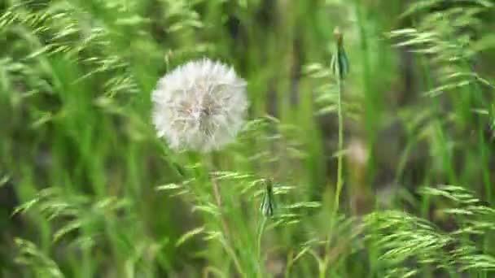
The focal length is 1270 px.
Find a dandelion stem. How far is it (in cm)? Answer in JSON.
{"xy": [339, 145], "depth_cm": 59.7}
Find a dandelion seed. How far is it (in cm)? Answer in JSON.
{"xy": [199, 106], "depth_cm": 64.8}
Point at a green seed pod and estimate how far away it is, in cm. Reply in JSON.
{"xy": [339, 57], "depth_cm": 59.5}
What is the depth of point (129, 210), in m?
0.79
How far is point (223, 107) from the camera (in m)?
0.65
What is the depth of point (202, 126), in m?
0.64
